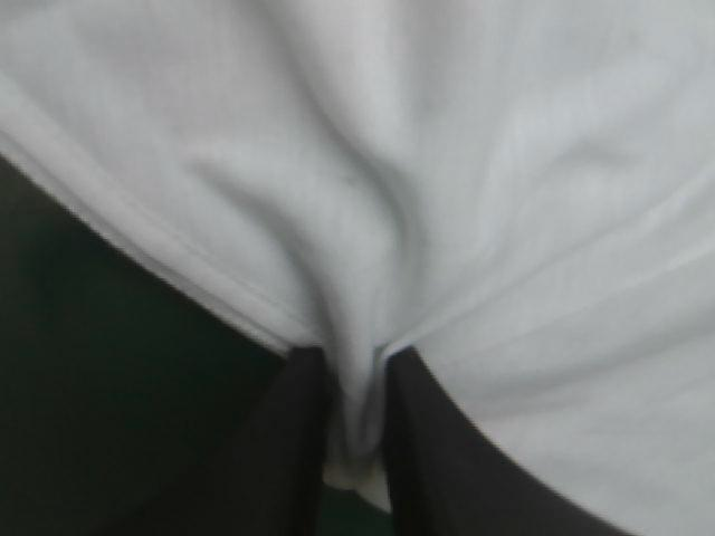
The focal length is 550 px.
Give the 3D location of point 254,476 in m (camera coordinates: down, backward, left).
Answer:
(0.030, -0.071, 0.013)

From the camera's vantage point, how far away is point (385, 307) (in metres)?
0.115

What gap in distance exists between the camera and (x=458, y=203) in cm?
11.1

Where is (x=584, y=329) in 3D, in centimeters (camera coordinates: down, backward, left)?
(2.0, -12.6, -5.3)

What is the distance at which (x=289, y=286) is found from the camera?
0.112 metres

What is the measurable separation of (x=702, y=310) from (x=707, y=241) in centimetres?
1.6

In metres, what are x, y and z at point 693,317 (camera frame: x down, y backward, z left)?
(0.018, -0.131, -0.080)

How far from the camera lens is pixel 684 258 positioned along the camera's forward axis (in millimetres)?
128

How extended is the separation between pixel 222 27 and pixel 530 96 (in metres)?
0.060

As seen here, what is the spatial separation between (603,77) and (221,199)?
0.264ft

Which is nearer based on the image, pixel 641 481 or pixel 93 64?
pixel 93 64

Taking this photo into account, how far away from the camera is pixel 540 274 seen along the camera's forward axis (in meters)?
0.123

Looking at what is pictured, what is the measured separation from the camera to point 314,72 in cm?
10.0

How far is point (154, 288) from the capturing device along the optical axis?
10.8cm

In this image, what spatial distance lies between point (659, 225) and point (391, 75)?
0.233 ft

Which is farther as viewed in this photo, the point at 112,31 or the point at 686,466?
the point at 686,466

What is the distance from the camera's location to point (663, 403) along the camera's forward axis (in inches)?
5.44

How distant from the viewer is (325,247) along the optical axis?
0.108 metres

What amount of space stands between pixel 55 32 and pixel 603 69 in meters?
0.102

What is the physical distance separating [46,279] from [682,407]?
5.79 inches
